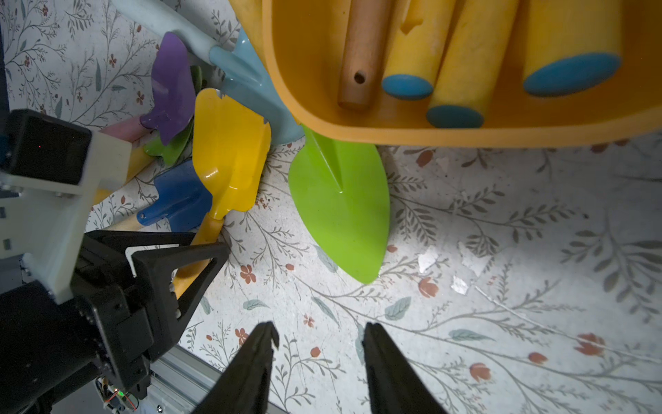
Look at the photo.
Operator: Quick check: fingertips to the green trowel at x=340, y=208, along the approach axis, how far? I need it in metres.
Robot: 0.089 meters.
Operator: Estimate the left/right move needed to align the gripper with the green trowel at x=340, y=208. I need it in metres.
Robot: 0.014 meters right.
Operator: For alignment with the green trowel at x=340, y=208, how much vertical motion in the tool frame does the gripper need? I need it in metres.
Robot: 0.008 meters up.
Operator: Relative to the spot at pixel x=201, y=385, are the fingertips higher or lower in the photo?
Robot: Higher.
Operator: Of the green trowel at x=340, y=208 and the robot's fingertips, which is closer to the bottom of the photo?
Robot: The robot's fingertips.
